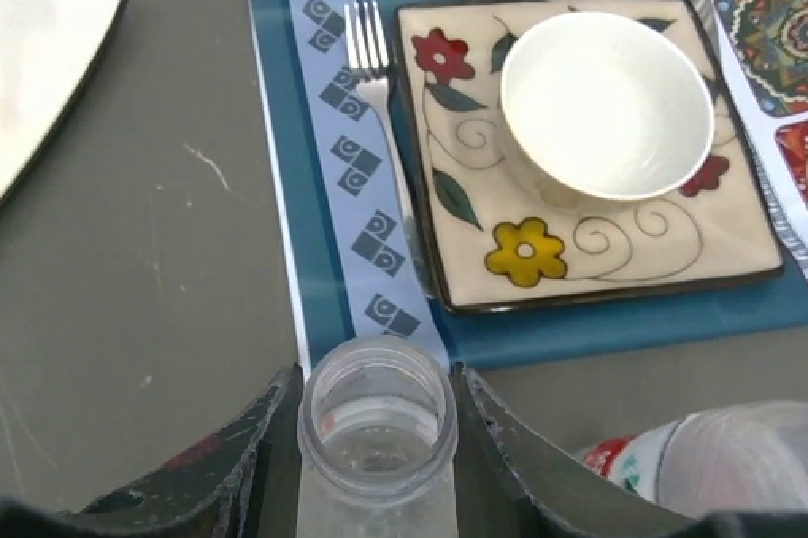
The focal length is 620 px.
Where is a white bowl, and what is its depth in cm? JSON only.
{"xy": [605, 102], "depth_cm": 36.0}
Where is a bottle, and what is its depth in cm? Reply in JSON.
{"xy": [773, 454], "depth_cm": 17.8}
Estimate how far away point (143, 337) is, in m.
0.34
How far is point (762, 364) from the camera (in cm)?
37.0
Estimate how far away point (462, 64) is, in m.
0.40
